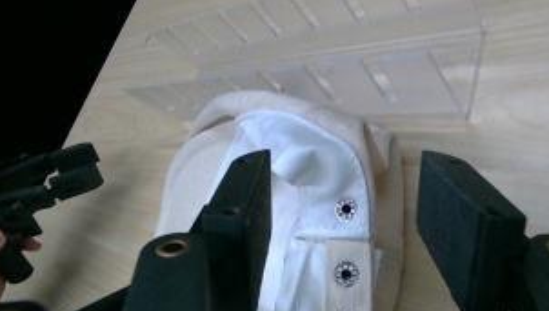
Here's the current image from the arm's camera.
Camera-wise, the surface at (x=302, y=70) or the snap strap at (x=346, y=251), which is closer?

the snap strap at (x=346, y=251)

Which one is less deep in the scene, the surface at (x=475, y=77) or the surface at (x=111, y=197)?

the surface at (x=475, y=77)

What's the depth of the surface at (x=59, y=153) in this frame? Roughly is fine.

approx. 0.39 metres

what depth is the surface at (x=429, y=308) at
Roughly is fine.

approx. 0.20 metres

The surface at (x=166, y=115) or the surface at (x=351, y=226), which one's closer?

the surface at (x=351, y=226)

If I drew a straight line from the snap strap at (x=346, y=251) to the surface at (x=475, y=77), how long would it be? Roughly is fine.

approx. 0.15 metres

